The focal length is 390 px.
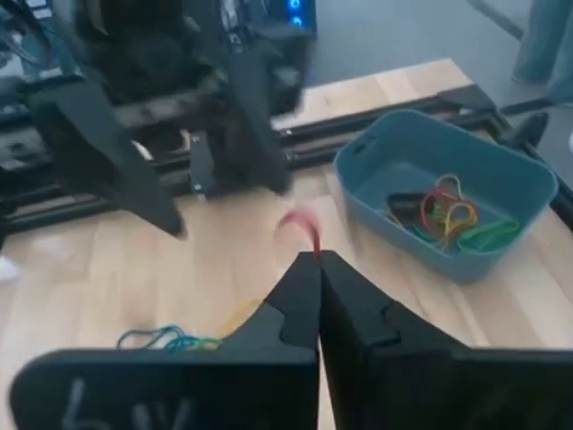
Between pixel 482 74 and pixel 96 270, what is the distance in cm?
193.0

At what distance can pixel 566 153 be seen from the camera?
4.882ft

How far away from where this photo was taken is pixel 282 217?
0.511 meters

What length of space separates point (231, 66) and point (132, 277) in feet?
1.174

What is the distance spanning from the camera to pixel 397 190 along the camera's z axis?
1.678 ft

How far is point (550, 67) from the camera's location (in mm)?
1676

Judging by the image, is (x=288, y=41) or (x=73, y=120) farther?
(x=288, y=41)

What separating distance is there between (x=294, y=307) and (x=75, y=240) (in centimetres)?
54.1

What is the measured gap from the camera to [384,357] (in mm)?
57

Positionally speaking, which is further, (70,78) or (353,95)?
(353,95)

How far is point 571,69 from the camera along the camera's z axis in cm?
153.8

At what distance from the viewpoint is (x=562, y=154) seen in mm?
1487

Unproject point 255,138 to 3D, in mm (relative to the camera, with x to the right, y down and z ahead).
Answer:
(-15, -36, 185)

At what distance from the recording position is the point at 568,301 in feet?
1.301

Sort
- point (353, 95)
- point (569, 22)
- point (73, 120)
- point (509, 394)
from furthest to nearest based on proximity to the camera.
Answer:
1. point (569, 22)
2. point (353, 95)
3. point (73, 120)
4. point (509, 394)

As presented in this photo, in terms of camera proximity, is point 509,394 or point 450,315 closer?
point 509,394

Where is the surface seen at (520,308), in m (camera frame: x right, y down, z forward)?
(0.233, 0.093, 0.398)

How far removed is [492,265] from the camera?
39.1 centimetres

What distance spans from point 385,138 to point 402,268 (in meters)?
0.171

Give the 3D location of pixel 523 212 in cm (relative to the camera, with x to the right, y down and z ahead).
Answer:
(26.2, -0.3, 44.1)

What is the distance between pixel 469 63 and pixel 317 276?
2.159 metres

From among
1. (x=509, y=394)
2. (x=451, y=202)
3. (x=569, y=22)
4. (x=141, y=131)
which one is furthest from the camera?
(x=569, y=22)

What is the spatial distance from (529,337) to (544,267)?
86 millimetres
